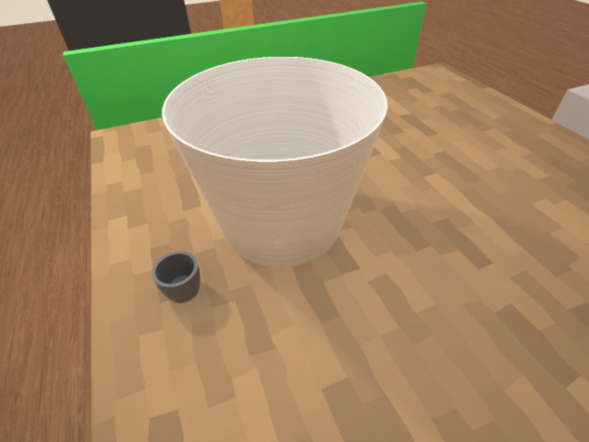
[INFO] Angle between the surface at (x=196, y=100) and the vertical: 10 deg
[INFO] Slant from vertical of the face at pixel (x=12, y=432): 90 deg
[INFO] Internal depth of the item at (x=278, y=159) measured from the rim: 7.2 inches
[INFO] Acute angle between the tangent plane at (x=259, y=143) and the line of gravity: 11 deg
